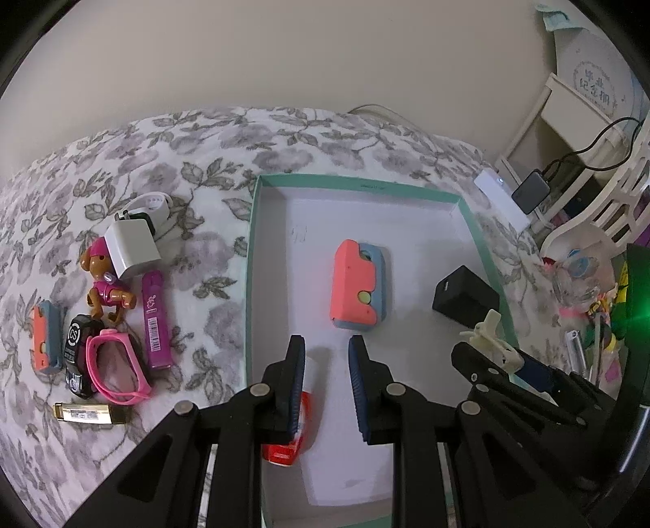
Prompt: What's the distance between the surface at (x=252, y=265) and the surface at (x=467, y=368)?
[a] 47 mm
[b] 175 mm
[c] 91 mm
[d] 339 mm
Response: b

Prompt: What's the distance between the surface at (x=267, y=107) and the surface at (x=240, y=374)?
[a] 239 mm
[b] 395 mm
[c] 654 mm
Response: b

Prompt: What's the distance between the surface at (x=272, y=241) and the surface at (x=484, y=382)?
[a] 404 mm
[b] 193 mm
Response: b

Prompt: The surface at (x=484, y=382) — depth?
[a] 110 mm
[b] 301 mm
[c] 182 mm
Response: a

